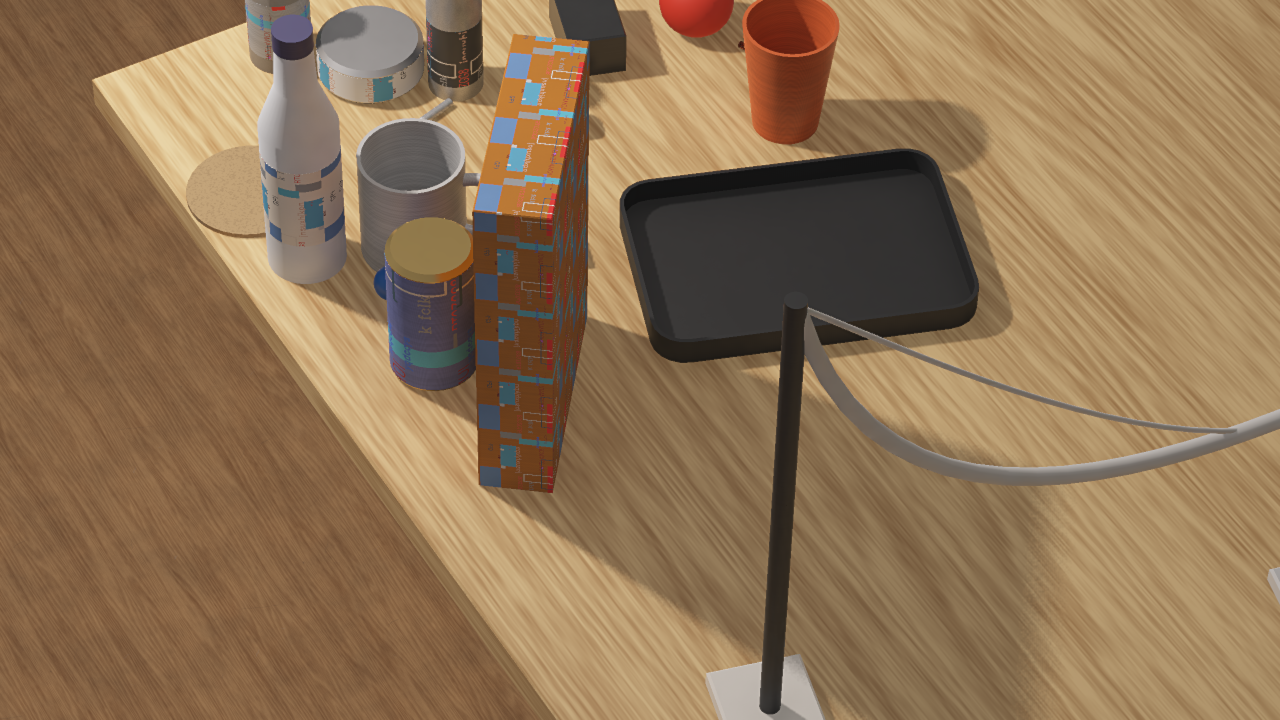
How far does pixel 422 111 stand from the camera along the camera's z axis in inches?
119.33

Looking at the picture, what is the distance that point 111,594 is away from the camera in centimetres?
383.6

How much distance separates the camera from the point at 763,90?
2.971 metres

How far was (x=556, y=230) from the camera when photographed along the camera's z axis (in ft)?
8.505

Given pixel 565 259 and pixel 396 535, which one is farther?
pixel 396 535

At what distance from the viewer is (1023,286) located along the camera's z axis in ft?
9.545

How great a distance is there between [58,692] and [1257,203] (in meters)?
1.375

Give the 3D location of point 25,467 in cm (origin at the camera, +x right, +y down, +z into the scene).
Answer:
(-63.1, 11.0, 394.9)

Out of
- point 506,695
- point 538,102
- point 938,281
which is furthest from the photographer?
point 506,695

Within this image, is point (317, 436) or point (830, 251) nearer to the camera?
point (830, 251)

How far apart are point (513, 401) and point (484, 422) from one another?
0.107ft

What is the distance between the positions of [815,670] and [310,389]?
1.488 ft

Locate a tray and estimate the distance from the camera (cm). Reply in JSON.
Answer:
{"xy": [796, 236], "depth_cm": 293.8}

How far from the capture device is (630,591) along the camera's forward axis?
2.699 m

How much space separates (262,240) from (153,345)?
3.817ft

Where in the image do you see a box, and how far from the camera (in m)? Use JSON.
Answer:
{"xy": [531, 261], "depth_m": 2.589}

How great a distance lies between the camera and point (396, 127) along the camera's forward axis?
2889mm

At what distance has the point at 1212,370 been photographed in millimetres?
2853

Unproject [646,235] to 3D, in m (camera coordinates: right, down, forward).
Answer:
(0.005, -0.095, 2.936)
